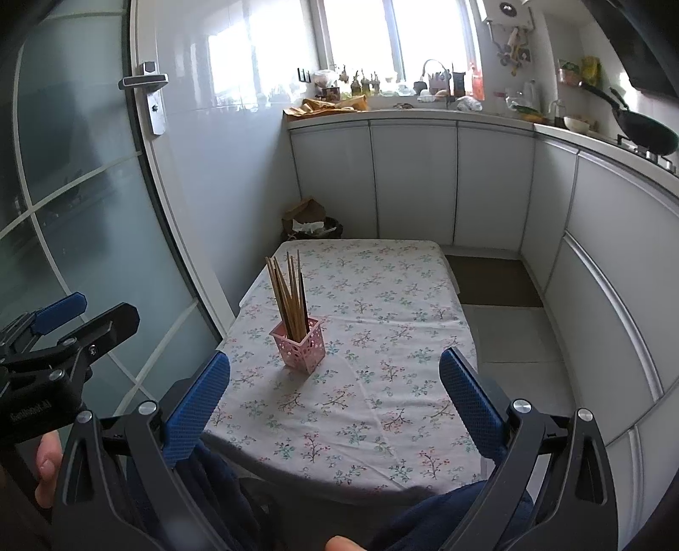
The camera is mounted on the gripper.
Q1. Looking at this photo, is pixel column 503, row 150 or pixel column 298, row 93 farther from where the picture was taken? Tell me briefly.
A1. It's pixel column 298, row 93.

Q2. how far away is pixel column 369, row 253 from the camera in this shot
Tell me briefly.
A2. Pixel column 369, row 253 sits about 86.8 cm away.

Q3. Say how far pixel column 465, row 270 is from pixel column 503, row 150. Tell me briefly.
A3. 64.1 cm or so.

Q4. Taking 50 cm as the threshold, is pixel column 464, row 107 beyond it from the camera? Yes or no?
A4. Yes

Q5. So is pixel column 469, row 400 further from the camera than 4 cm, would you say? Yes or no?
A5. Yes

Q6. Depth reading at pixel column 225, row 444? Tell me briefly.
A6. 38.5 cm.

